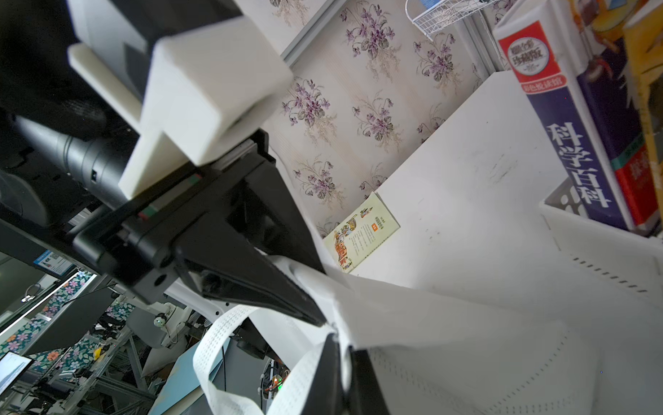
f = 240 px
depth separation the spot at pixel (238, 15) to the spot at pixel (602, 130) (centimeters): 7
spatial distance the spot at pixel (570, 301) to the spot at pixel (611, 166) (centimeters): 15
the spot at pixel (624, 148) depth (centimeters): 15
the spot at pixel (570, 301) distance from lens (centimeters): 24
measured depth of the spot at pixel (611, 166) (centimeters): 16
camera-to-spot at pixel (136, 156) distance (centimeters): 10
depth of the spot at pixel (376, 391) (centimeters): 6
